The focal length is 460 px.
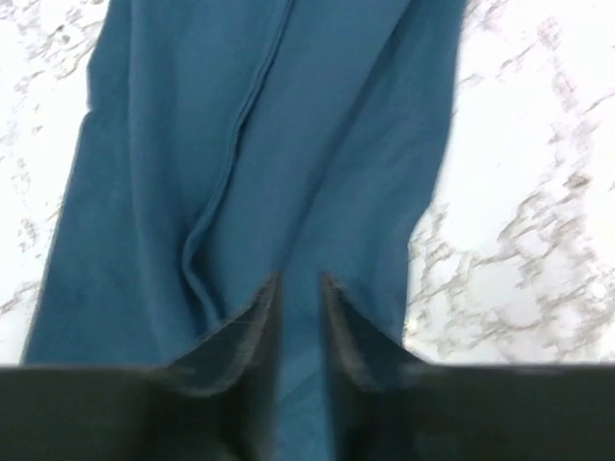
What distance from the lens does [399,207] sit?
0.785 ft

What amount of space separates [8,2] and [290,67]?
0.600ft

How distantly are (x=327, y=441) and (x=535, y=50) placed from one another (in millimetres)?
241

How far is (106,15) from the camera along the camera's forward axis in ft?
0.875

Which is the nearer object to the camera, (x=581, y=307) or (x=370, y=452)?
(x=370, y=452)

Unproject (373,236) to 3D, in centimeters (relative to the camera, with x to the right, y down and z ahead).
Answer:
(3.5, 0.3, 23.9)

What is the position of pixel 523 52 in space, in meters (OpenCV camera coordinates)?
(0.122, -0.100, 0.253)

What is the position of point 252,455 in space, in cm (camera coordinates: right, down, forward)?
(-0.8, 3.2, 6.4)

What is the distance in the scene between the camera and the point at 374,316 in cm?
23.6

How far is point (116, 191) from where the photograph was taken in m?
0.241

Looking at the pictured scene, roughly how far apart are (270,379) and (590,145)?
0.234m

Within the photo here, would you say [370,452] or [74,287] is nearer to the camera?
[370,452]

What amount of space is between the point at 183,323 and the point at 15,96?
0.171m

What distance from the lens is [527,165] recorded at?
24.6 cm

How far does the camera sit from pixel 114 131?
249 mm

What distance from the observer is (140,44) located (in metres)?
0.244

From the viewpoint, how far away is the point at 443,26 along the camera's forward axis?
24.9 cm

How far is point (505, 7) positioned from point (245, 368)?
0.872ft

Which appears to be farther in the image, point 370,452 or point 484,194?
point 484,194

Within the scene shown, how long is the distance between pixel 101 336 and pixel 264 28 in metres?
0.187

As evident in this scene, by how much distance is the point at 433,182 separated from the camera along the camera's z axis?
0.243 meters
